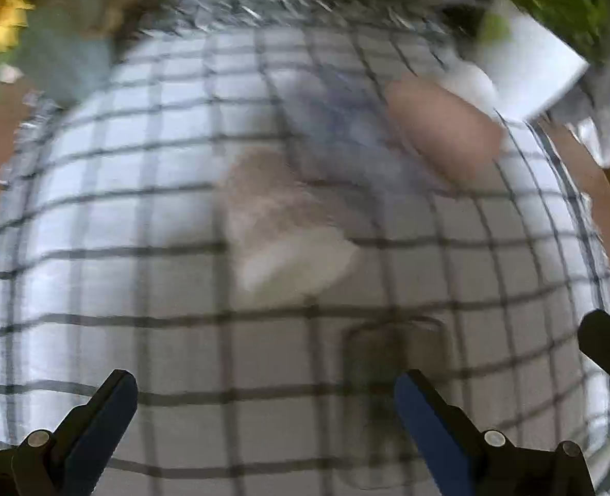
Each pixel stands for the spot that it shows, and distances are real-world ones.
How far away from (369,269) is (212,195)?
13.9 centimetres

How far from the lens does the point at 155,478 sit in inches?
6.55

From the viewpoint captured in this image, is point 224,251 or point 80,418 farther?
point 224,251

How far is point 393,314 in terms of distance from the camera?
0.773ft

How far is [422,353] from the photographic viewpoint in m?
0.227

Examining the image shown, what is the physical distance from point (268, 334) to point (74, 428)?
0.167 meters

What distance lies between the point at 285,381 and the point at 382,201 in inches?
6.49

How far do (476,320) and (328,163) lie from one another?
0.612 feet

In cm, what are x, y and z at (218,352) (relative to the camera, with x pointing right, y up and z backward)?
(-6.0, -7.3, -20.8)

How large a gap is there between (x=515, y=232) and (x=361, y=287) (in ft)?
0.603

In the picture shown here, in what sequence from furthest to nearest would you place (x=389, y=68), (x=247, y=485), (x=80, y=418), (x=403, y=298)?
(x=389, y=68), (x=403, y=298), (x=247, y=485), (x=80, y=418)

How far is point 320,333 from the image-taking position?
0.737 feet

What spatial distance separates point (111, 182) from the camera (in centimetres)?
24.2

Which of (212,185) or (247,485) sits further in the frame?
(212,185)

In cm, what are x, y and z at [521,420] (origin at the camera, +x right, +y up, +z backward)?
(20.5, -14.9, -21.0)

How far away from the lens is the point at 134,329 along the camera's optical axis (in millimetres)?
201

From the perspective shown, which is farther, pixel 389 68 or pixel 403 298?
pixel 389 68

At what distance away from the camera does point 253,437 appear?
0.193 metres

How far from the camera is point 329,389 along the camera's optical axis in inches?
8.31

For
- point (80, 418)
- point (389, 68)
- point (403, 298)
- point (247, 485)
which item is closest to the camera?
point (80, 418)

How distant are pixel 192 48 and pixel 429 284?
1.227 ft

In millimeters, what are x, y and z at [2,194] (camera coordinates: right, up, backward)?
(-304, 67, -212)

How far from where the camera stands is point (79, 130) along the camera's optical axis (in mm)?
256
